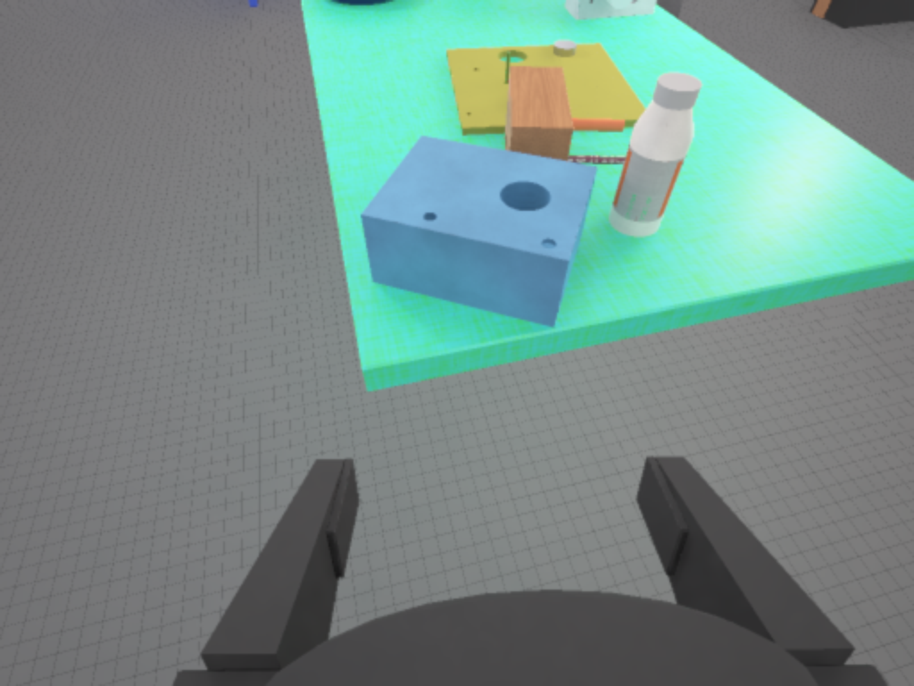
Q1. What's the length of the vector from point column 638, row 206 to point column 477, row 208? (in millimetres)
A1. About 147 mm

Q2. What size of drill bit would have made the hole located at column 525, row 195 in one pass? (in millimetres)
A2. About 36 mm

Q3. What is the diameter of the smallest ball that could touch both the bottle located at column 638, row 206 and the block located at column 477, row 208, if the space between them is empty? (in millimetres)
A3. About 30 mm

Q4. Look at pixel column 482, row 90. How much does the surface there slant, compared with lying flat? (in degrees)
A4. About 0°

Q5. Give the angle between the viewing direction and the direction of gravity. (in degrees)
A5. About 39°

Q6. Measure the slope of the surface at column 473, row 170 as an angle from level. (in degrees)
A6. About 0°

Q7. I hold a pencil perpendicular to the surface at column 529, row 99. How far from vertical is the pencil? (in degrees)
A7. About 0°

